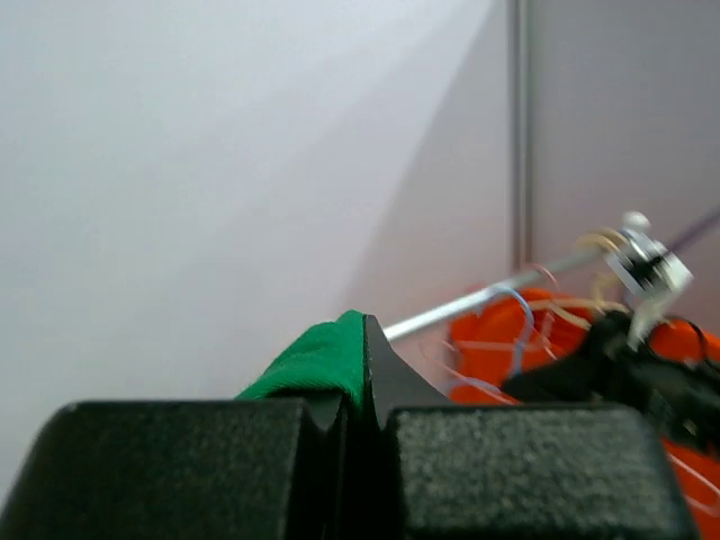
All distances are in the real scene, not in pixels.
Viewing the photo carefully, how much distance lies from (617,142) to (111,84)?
68.2 centimetres

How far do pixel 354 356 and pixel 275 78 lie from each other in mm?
511

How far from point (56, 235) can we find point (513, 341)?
611mm

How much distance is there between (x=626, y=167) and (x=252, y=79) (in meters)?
0.558

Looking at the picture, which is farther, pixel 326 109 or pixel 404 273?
pixel 404 273

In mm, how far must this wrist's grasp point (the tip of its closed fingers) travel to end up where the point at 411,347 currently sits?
645

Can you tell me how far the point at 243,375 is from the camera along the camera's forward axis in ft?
1.990

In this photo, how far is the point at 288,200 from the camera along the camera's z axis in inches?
22.95

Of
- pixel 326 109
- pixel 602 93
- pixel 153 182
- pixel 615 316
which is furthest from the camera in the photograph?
pixel 602 93

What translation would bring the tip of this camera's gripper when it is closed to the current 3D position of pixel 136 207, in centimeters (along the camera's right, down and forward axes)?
(-25.0, -9.1, 33.5)

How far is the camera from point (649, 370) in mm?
309

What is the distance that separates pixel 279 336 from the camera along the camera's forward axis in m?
0.626

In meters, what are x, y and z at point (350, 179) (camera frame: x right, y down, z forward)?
(-0.019, -0.134, 0.629)

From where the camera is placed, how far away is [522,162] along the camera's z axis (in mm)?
808

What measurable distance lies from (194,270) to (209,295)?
0.039m

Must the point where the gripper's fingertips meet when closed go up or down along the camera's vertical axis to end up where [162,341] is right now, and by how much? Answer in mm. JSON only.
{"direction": "down", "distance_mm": 65}

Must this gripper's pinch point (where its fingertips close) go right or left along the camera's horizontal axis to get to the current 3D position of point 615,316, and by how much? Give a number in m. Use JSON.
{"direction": "right", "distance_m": 0.192}

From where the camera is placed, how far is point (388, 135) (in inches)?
25.51

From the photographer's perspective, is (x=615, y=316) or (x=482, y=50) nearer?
(x=615, y=316)

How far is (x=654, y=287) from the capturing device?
29.7 cm

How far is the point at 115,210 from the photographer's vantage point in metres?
0.473

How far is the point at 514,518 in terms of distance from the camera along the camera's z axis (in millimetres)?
29

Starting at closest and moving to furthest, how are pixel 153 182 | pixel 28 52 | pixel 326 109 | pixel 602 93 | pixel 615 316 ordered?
pixel 615 316 → pixel 28 52 → pixel 153 182 → pixel 326 109 → pixel 602 93

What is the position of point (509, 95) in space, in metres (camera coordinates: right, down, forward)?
(0.258, -0.318, 0.778)

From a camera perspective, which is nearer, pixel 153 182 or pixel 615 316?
pixel 615 316

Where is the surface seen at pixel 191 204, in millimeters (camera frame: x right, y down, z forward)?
(-203, -82, 516)
